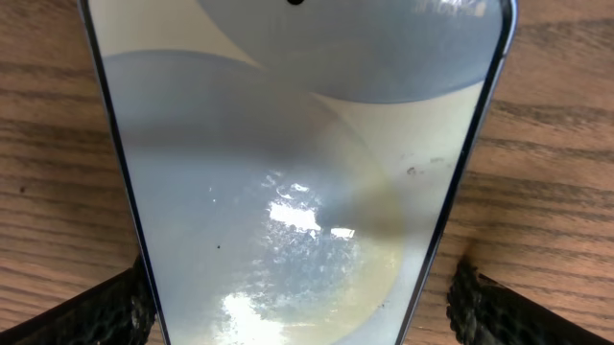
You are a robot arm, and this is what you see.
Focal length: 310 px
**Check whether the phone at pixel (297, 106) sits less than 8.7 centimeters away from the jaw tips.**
yes

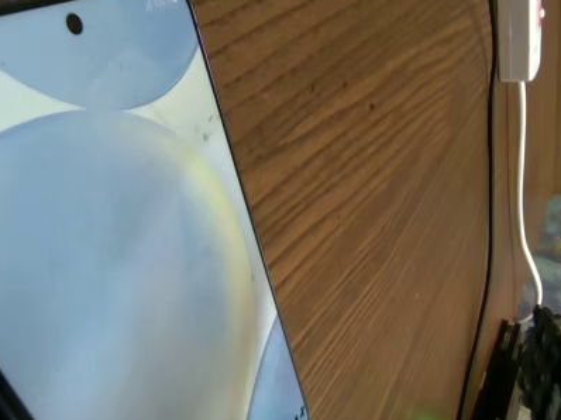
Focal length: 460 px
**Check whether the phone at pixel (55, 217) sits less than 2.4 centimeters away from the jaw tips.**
no

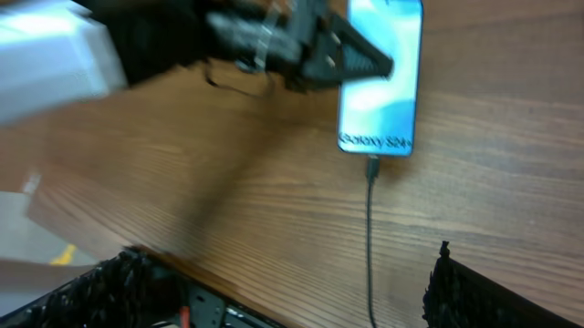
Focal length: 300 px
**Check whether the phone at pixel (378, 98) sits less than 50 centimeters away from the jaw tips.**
yes

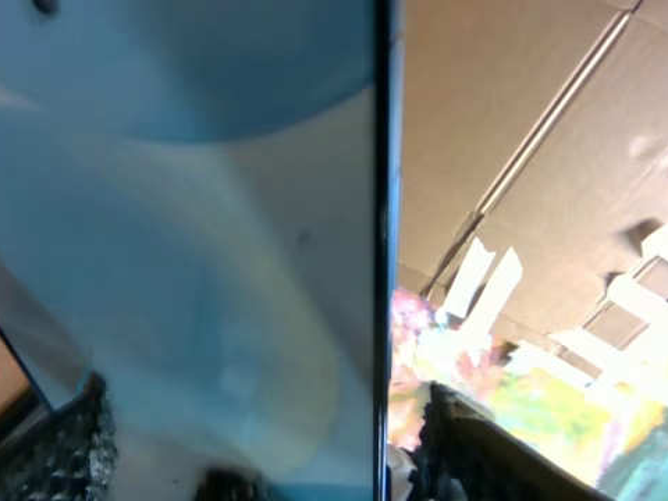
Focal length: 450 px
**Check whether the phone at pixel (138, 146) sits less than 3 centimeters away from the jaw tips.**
no

